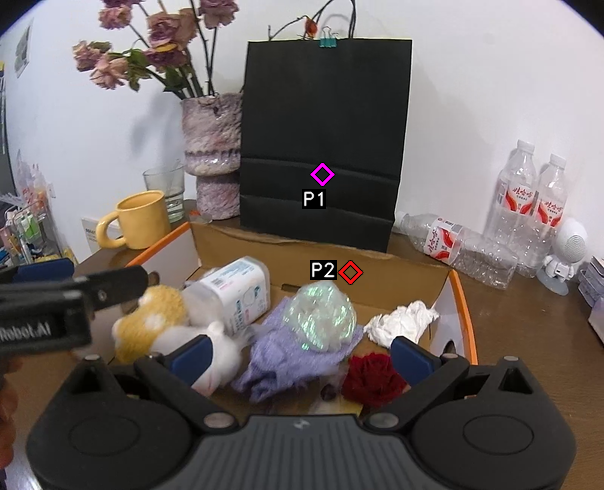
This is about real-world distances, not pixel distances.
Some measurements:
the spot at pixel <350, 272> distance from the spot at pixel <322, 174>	6.7 inches
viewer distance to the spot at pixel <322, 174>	15.6 inches
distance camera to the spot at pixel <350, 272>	12.2 inches
